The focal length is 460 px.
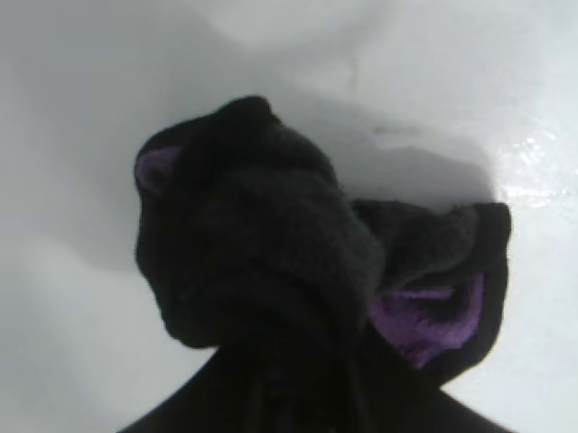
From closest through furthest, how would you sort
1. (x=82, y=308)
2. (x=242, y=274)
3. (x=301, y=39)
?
(x=242, y=274) < (x=301, y=39) < (x=82, y=308)

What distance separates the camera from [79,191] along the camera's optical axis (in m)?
0.14

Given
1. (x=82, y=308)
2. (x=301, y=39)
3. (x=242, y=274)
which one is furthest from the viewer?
(x=82, y=308)

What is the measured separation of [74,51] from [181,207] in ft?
0.22

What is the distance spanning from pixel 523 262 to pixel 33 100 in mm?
151

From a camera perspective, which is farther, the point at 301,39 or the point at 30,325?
the point at 30,325

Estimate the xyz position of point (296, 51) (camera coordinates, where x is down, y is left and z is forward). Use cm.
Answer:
(-4.2, -0.1, 12.5)

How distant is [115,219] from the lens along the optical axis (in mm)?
146

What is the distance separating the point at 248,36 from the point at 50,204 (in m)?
0.08

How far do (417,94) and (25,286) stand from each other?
0.14 meters

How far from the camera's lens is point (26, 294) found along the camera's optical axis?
16.0cm

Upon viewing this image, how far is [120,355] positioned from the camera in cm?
16.8

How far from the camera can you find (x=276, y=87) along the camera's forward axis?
0.418 feet

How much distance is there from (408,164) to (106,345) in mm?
122

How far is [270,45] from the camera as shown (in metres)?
0.12

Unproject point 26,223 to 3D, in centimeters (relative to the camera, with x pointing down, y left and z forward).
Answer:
(0.6, 8.5, 14.9)

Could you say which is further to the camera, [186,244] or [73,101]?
[73,101]

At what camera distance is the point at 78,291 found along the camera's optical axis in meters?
0.16

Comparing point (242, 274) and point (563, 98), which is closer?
point (242, 274)

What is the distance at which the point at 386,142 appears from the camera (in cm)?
12.8

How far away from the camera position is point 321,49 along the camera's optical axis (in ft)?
0.41

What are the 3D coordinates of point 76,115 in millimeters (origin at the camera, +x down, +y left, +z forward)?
(-26, 62, 134)
